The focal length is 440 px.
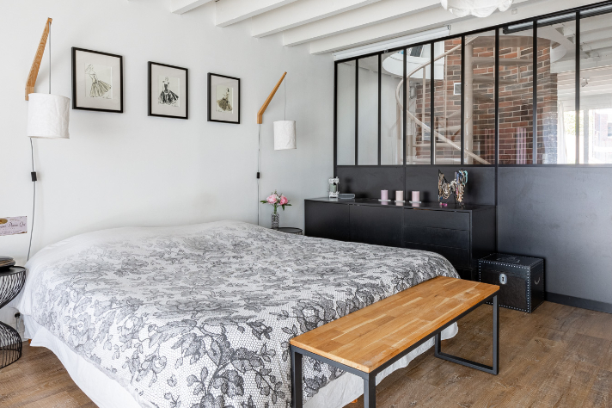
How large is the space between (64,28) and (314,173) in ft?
9.41

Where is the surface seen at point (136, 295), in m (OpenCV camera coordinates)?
(-0.77, 0.41, 2.04)

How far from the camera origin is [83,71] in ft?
10.2

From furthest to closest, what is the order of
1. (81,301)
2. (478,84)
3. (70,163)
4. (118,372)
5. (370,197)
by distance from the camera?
(370,197) > (478,84) > (70,163) > (81,301) > (118,372)

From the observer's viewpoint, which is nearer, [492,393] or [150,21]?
[492,393]

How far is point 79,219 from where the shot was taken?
319 centimetres

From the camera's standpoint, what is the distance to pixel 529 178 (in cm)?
388

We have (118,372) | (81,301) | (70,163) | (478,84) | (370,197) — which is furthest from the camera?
(370,197)

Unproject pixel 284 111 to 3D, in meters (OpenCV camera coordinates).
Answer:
(-0.23, -1.01, 4.69)

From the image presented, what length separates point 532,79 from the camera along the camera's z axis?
12.4 feet

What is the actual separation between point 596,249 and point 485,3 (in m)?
2.45

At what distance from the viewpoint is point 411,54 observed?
181 inches

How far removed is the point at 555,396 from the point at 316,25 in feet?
11.8

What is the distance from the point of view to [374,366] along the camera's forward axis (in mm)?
1506

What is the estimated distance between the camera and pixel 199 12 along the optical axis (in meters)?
3.83

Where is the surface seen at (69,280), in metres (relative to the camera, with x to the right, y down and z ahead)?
(-1.25, 0.40, 2.37)

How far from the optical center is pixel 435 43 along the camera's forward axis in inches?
172

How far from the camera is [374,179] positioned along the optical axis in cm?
498

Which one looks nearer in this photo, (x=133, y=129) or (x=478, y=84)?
(x=133, y=129)

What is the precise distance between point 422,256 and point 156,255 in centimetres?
172

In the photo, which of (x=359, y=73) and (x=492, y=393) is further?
(x=359, y=73)

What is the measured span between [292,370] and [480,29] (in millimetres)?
3629

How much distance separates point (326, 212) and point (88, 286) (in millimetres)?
2903
